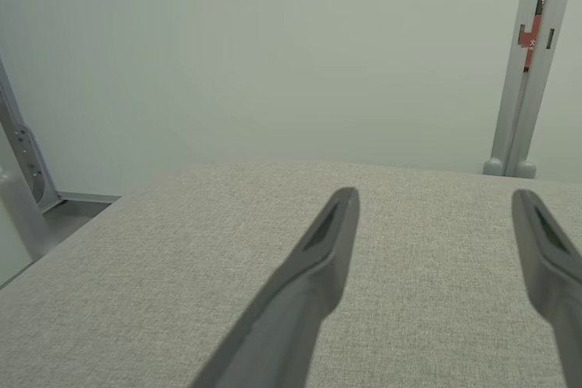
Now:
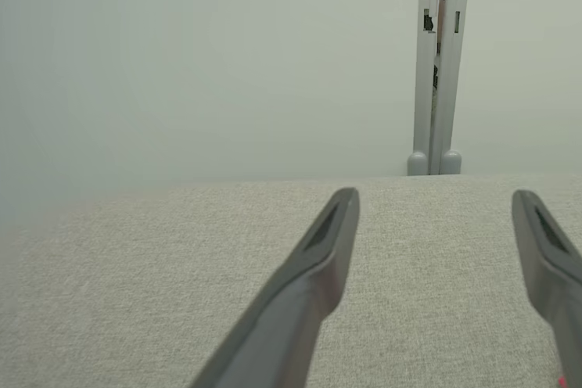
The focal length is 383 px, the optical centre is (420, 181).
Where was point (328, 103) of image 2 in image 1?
[419, 104]
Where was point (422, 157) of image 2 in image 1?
[498, 164]
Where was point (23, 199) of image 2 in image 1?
[149, 161]
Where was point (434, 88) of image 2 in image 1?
[519, 99]
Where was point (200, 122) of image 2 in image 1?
[306, 110]
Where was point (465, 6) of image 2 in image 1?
[559, 25]
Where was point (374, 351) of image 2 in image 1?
[479, 308]
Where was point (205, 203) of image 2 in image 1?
[326, 176]
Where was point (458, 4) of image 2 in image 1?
[553, 22]
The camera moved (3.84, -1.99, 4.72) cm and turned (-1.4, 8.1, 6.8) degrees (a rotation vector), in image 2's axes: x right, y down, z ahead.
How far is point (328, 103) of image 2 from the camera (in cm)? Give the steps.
In image 1: (419, 104)
Lens distortion: small
With the camera's turn undone = (419, 104) rotated by (1.4, -8.1, -6.8) degrees = (355, 97)
Disparity in x = 355 − 328 = 27 px
Pixels from centre = 355 − 420 = -65 px
Depth = (focal length × move right − pixels from centre × move ahead) ÷ disparity = (383 × 3.84 − (-65) × 4.72) ÷ 27 = (1470.72 − (-306.8)) ÷ 27 = 1777.52 ÷ 27 = 65.8 cm
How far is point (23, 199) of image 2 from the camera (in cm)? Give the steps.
In image 1: (149, 161)
Lens distortion: too large to triangulate
Depth by eye ≈ 64.7 cm
